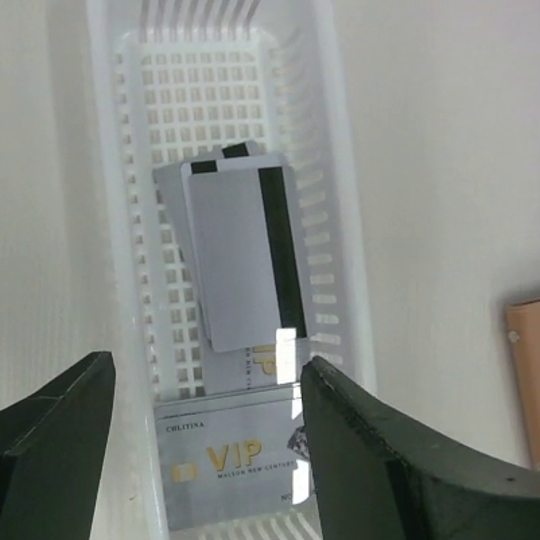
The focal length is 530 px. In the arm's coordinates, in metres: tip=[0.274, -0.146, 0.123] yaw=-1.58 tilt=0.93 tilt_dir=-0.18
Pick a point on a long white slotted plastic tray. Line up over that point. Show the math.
Long white slotted plastic tray: at (204, 65)
Going straight down, the gripper lands at: (159, 351)
Error right in the picture ≈ 0.022 m
Error up in the picture ≈ 0.139 m
Picture right, in the arm's axes = (cos(yaw), sin(yaw)) = (cos(-1.58), sin(-1.58)) = (-0.009, -1.000)
Picture up, in the arm's axes = (-sin(yaw), cos(yaw)) = (1.000, -0.009)
Move = error right × picture right + error up × picture up = 0.022 × (-0.009, -1.000) + 0.139 × (1.000, -0.009) = (0.139, -0.023) m
Goal = tip + move = (0.274, -0.146) + (0.139, -0.023) = (0.413, -0.169) m
Distance to move = √(0.139² + (-0.023)²) = 0.141 m
Lined up to begin with (within 0.02 m)? 0.141 ≥ 0.02, so no
